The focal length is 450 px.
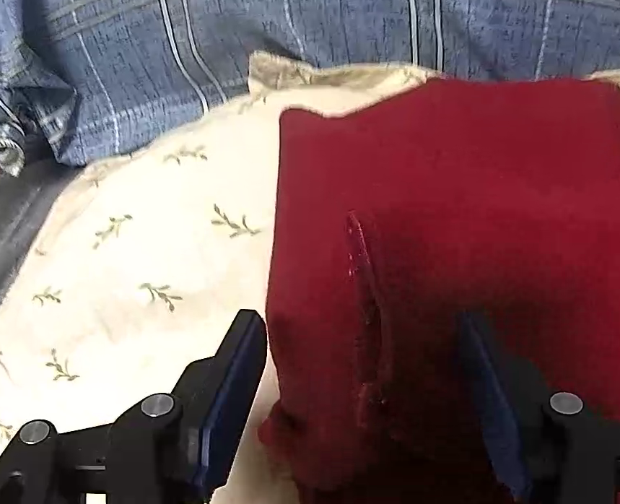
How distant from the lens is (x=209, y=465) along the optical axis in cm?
7.6

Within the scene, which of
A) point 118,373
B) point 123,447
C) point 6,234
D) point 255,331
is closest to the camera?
point 123,447

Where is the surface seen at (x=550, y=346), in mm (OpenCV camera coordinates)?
(73, 31, 121)

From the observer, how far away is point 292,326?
143 millimetres

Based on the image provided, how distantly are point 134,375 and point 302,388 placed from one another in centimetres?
7.2

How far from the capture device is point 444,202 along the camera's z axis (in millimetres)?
151

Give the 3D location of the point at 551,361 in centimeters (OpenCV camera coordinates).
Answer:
(7.3, 3.6, 12.0)

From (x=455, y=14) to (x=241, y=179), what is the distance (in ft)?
0.479

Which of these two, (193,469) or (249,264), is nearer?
(193,469)

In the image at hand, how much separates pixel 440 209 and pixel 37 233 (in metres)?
0.252

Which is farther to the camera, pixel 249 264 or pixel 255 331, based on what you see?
pixel 249 264

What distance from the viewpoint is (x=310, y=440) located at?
12.8cm

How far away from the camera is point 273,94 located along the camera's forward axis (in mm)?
234

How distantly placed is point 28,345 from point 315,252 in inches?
5.92

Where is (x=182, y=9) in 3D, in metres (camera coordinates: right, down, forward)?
(-0.079, -0.140, 0.228)

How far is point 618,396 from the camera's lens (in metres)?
0.112

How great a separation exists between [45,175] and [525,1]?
1.110 feet

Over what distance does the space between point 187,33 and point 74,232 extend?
133mm

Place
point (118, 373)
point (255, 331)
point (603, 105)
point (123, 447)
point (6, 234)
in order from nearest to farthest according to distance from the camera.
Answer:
point (123, 447), point (255, 331), point (118, 373), point (603, 105), point (6, 234)

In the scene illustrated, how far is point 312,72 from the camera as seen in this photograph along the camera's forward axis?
0.234 m

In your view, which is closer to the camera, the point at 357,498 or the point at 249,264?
the point at 357,498

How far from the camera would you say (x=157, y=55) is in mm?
253

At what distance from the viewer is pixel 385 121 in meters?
0.194
